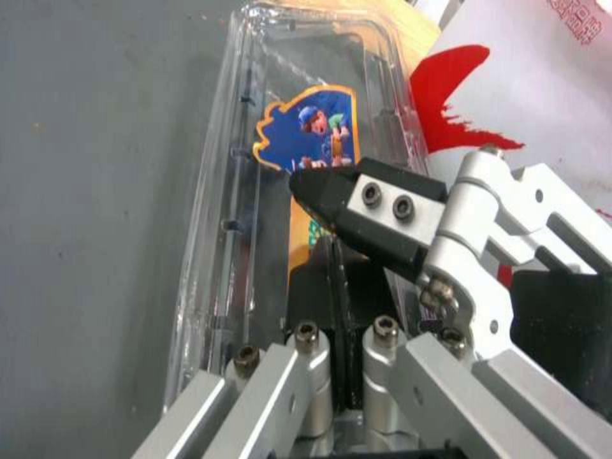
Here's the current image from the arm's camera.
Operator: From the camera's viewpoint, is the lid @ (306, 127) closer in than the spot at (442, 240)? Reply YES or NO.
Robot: NO.
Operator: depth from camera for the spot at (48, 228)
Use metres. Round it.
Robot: 0.13 metres.
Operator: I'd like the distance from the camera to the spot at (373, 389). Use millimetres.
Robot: 97 millimetres.
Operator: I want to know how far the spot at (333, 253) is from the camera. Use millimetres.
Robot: 140 millimetres.
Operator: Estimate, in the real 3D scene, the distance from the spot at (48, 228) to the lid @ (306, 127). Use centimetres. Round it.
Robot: 13 centimetres.
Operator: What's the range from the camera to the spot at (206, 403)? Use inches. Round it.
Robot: 3 inches.
